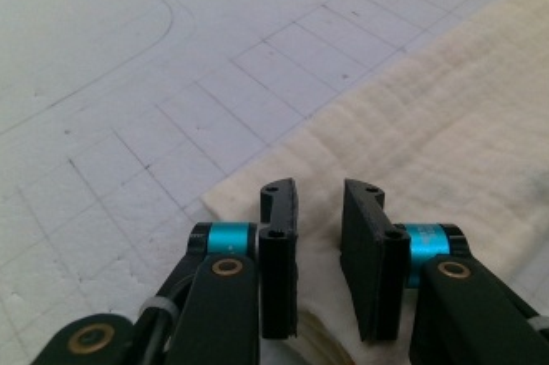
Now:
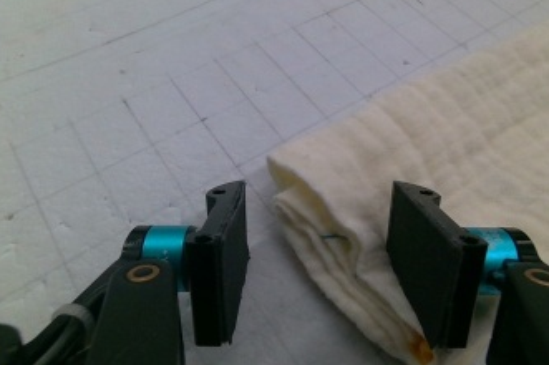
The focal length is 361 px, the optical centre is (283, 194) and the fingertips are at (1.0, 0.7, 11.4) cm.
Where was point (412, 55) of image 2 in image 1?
[350, 68]
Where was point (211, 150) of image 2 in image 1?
[156, 196]
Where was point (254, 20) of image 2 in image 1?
[192, 59]
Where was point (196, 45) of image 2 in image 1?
[137, 94]
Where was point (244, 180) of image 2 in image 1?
[189, 220]
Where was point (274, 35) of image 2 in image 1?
[213, 71]
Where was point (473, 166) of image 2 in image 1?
[405, 176]
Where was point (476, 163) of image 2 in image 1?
[409, 172]
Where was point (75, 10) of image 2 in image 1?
[21, 79]
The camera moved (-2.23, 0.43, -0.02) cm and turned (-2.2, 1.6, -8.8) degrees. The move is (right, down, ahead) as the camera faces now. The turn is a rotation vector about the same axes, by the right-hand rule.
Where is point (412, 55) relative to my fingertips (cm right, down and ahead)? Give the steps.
In image 1: (350, 68)
Lens distortion: small
Without the rotation = (350, 68) rotated by (2.2, -1.6, 8.8) degrees = (360, 64)
Parallax in x = 360 − 412 = -52 px
Pixels from centre = 360 − 283 = 77 px
Depth = (focal length × move right − pixels from centre × move ahead) / parallax = (361 × (-2.23) − 77 × (-0.02)) / (-52) = (-805.03 − (-1.54)) / (-52) = -803.49 / (-52) = 15.5 cm
Right of the camera = (x − centre x) × depth / focal length = (412 − 283) × 15.5 / 361 = 5.5 cm
Down from the camera = (y − centre y) × depth / focal length = (55 − 194) × 15.5 / 361 = -6.0 cm
From the fingertips = (right, down, depth) − fingertips = (5.5, -6.0, 15.5) − (1.0, 0.7, 11.4) = (4.5, -6.7, 4.1) cm
If I closed now, would that point be between the fingertips? no
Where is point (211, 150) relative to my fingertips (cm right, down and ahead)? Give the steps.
In image 1: (156, 196)
Lens distortion: small
Without the rotation = (156, 196) rotated by (2.2, -1.6, 8.8) degrees = (147, 162)
Parallax in x = 147 − 211 = -64 px
Pixels from centre = 147 − 283 = -136 px
Depth = (focal length × move right − pixels from centre × move ahead) / parallax = (361 × (-2.23) − (-136) × (-0.02)) / (-64) = (-805.03 − 2.72) / (-64) = -807.75 / (-64) = 12.6 cm
Right of the camera = (x − centre x) × depth / focal length = (211 − 283) × 12.6 / 361 = -2.5 cm
Down from the camera = (y − centre y) × depth / focal length = (150 − 194) × 12.6 / 361 = -1.5 cm
From the fingertips = (right, down, depth) − fingertips = (-2.5, -1.5, 12.6) − (1.0, 0.7, 11.4) = (-3.5, -2.2, 1.2) cm
If I closed now, would that point be between the fingertips? no
